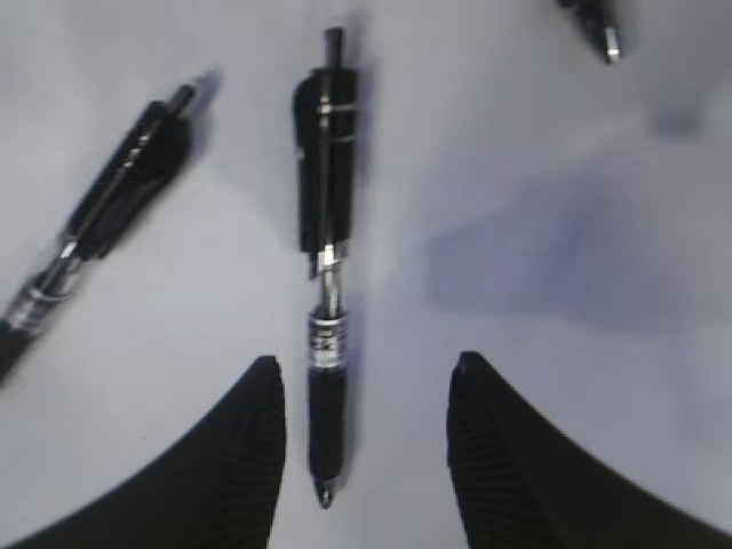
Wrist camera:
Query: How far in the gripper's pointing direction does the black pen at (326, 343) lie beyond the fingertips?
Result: roughly 3.5 centimeters
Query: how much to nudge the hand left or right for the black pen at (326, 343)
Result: 1.0 centimeters to the left
